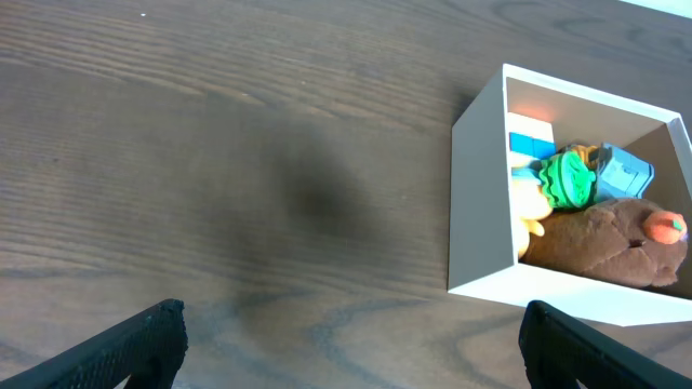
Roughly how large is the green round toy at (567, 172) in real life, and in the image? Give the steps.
Real size ≈ 4.9 cm
Edge pixels: (567, 152), (567, 208)
Size in the image = 208 - 152 = 56 px
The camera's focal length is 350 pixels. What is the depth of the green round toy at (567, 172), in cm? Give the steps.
Depth = focal length * real size / size in the image = 350 * 4.9 / 56 = 30.6 cm
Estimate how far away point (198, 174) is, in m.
0.32
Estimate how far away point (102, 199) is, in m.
0.29
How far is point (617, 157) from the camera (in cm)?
30.8
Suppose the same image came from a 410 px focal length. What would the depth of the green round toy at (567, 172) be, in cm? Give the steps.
Depth = focal length * real size / size in the image = 410 * 4.9 / 56 = 35.9 cm
